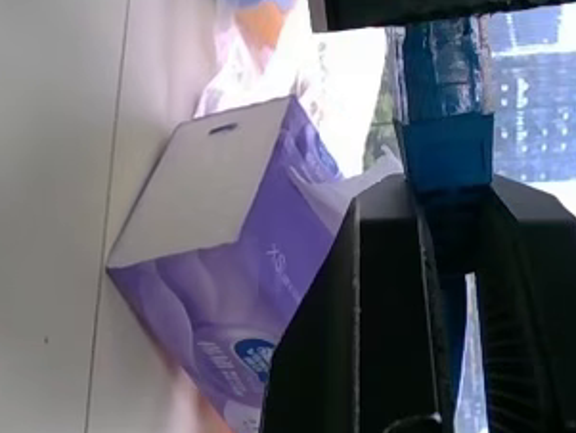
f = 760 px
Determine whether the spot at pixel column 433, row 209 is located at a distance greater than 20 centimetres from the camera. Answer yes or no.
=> No
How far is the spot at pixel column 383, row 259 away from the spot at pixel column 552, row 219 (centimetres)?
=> I'd say 1.8 centimetres.
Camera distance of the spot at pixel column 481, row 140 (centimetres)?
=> It's 8.3 centimetres away.
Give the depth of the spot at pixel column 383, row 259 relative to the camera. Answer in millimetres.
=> Roughly 78 millimetres from the viewpoint.
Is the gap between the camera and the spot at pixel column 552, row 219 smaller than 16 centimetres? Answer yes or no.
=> Yes
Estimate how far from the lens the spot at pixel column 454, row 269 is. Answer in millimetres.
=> 91 millimetres or so.
